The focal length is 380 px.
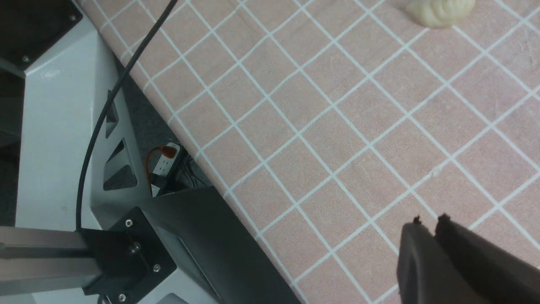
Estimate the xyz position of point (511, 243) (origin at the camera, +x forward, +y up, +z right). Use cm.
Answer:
(27.7, -6.1, 16.8)

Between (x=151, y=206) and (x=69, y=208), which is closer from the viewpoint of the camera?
(x=69, y=208)

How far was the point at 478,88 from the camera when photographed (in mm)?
307

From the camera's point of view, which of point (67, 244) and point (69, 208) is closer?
point (67, 244)

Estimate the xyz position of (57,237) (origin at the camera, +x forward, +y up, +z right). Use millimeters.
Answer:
(278, -56, -159)

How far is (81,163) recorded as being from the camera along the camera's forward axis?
0.47m

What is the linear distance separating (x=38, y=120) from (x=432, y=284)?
496 millimetres

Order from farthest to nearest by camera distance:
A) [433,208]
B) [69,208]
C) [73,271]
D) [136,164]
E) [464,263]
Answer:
[136,164], [69,208], [433,208], [73,271], [464,263]

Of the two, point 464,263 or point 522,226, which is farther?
point 522,226

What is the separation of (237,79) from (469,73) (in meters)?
0.20

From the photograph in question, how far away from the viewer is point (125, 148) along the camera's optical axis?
0.53 meters

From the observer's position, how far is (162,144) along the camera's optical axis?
1269 millimetres

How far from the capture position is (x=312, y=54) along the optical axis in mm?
352

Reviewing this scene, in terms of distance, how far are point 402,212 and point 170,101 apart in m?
0.24

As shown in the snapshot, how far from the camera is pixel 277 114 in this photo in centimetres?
34.7

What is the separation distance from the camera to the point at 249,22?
14.88 inches

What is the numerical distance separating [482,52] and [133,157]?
446 mm

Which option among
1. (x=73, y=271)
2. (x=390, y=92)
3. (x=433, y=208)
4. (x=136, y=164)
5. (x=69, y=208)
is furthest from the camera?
(x=136, y=164)

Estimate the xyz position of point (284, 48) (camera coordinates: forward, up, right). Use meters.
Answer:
(0.361, 0.104, 0.006)

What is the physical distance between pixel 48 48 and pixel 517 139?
1.602 feet

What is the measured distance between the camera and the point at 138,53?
1.293 feet

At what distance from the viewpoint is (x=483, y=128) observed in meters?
0.30

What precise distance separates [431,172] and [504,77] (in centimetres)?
9.6
